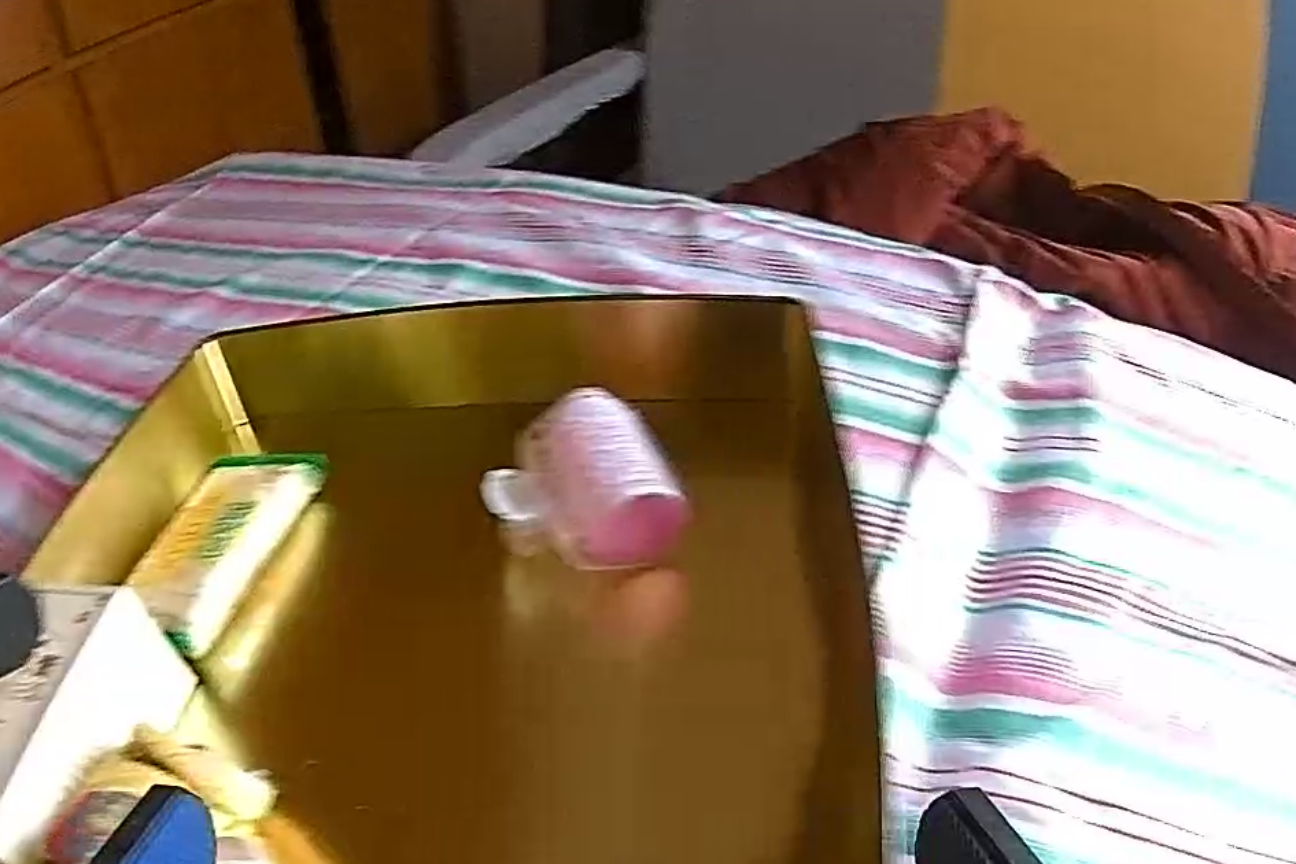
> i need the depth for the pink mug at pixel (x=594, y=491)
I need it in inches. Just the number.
11.2
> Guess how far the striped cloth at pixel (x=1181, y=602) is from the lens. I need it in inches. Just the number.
10.2
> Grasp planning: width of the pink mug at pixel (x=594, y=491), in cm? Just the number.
6.5
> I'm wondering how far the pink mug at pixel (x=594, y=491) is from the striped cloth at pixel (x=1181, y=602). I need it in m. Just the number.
0.229
